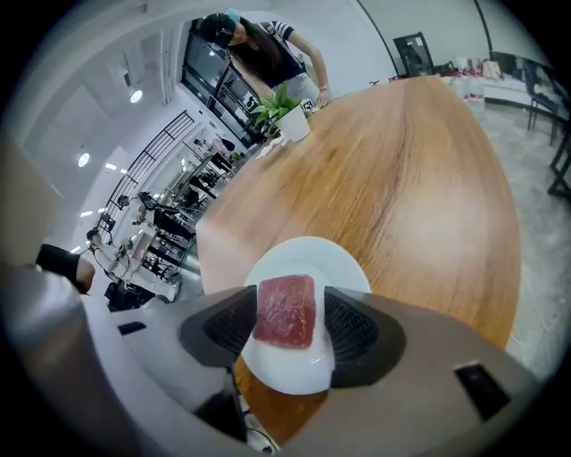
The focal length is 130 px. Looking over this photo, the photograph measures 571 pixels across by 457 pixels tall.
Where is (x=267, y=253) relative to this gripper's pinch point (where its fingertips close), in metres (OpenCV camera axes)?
(-0.021, -0.011, 0.080)

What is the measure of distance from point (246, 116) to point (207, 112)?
2189mm

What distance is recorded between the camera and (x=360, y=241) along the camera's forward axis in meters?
0.130

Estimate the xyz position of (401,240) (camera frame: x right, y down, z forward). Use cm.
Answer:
(10.8, 1.5, 10.5)

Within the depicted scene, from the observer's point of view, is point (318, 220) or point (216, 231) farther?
point (216, 231)

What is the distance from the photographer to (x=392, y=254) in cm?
10.4

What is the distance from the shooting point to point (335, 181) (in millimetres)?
204

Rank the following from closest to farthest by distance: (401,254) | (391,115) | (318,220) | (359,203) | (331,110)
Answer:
(401,254)
(359,203)
(318,220)
(391,115)
(331,110)

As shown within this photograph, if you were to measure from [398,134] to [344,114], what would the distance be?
275mm

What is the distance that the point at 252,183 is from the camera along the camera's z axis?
468mm

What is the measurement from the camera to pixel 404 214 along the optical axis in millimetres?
113

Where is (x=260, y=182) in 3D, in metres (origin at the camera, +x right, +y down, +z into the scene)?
(-0.088, -0.135, 0.420)

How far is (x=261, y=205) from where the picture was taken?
0.315 meters

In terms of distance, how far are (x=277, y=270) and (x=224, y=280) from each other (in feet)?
0.480

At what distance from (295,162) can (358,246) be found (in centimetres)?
28.7

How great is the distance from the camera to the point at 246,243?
0.867 feet

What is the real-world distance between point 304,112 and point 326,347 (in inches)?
37.27

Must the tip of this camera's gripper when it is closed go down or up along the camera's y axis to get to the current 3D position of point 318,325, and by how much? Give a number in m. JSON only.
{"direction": "down", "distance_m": 0.046}

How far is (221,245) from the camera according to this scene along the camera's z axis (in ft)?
1.109

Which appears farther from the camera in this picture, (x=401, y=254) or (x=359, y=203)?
(x=359, y=203)

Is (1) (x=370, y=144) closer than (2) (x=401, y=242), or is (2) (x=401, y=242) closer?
(2) (x=401, y=242)

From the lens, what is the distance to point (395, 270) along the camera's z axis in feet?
0.314

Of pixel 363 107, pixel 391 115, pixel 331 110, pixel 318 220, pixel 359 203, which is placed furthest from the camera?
pixel 331 110

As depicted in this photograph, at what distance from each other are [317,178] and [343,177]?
0.176 feet

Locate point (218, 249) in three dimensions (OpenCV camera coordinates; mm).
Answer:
(-188, 68, 340)

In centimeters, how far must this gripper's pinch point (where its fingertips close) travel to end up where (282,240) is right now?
10.0

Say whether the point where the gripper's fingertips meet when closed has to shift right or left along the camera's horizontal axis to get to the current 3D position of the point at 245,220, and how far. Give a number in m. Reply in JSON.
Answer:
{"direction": "left", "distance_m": 0.096}
